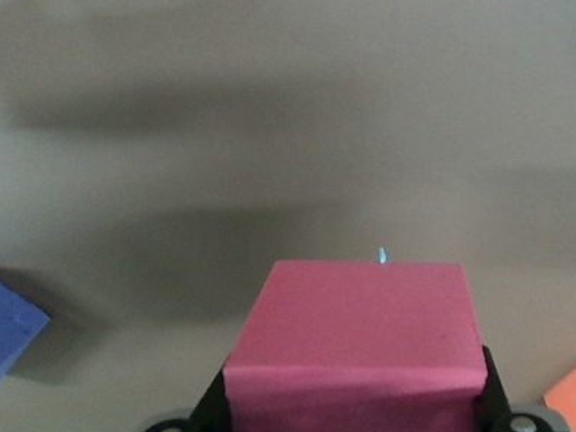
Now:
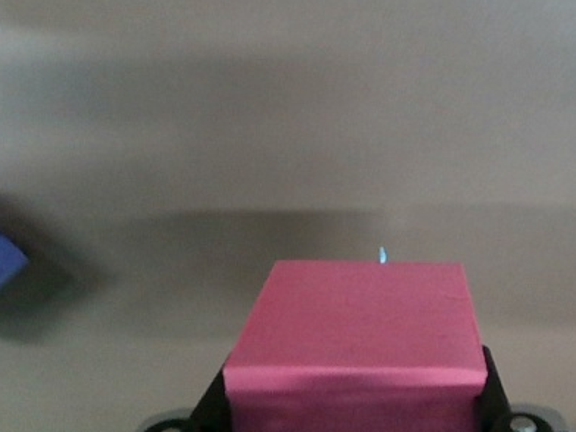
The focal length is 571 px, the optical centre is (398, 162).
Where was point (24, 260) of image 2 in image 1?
[48, 320]
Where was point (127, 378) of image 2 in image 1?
[135, 405]
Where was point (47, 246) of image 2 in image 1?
[64, 307]
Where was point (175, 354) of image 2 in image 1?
[171, 383]
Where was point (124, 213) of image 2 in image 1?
[119, 277]
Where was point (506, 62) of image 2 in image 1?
[393, 137]
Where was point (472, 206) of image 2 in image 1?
[385, 248]
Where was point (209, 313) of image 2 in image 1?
[193, 349]
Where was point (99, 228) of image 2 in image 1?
[101, 290]
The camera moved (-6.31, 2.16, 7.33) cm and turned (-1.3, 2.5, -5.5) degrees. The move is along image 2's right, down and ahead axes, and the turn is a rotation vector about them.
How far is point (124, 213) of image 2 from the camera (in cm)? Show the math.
Same point in image 1: (119, 277)
Lens distortion: small
With the camera's turn undone = (119, 277) rotated by (1.3, -2.5, 5.5) degrees = (79, 237)
Parallax in x = 79 - 124 = -45 px
Pixels from centre = 79 - 398 = -319 px
Depth = (focal length · move right - pixels from centre · move ahead) / parallax = (571 · (-6.31) - (-319) · 7.33) / (-45) = (-3603.01 - (-2338.27)) / (-45) = -1264.74 / (-45) = 28.1 cm
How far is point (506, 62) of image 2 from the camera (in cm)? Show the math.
Same point in image 1: (393, 137)
Lens distortion: small
With the camera's turn undone = (393, 137) rotated by (1.3, -2.5, 5.5) degrees = (371, 122)
Parallax in x = 371 - 506 = -135 px
Pixels from centre = 371 - 398 = -27 px
Depth = (focal length · move right - pixels from centre · move ahead) / parallax = (571 · (-6.31) - (-27) · 7.33) / (-135) = (-3603.01 - (-197.91)) / (-135) = -3405.1 / (-135) = 25.2 cm
